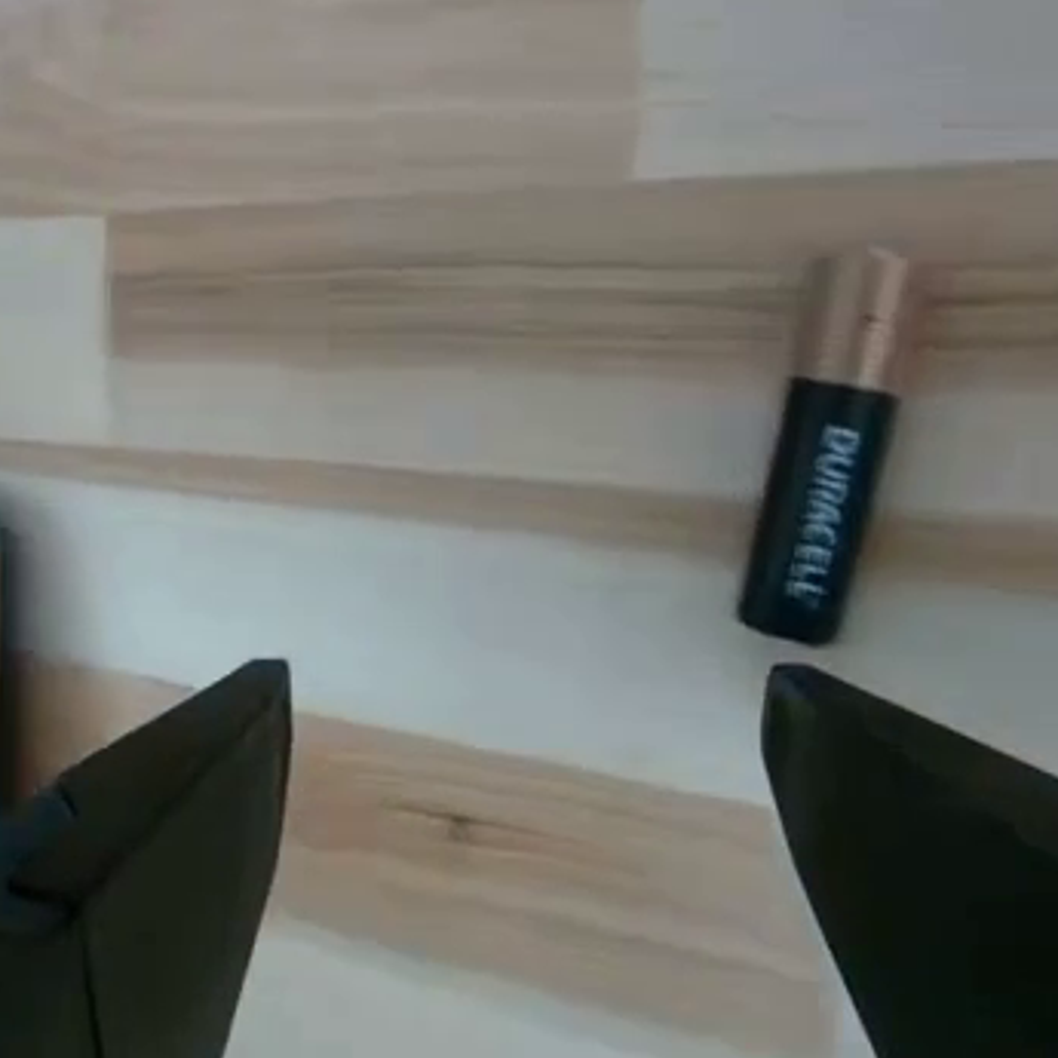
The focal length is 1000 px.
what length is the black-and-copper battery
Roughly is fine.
2 in

